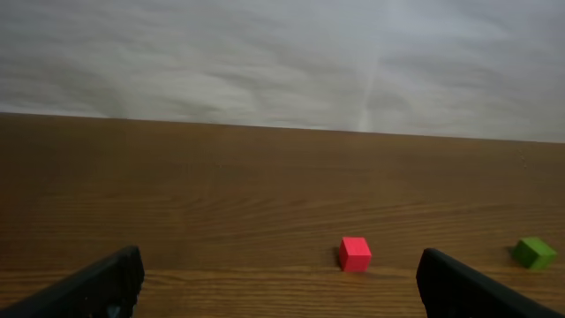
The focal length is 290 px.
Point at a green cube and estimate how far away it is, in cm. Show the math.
Location: (534, 254)
Opposite edges: (524, 266), (543, 241)
Span in the image = √((543 - 524)² + (266 - 241)²) = 31 px
True span ≈ 3.9 cm
Depth = focal length × true span / span in the image = 290 × 3.9 / 31 = 36.5 cm
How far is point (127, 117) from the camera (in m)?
0.624
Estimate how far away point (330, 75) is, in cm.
60.9
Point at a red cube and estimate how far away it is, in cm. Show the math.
Location: (354, 248)
Opposite edges: (339, 254), (371, 254)
Span in the image = 371 - 339 = 32 px
True span ≈ 3.4 cm
Depth = focal length × true span / span in the image = 290 × 3.4 / 32 = 30.8 cm
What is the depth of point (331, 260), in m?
0.327
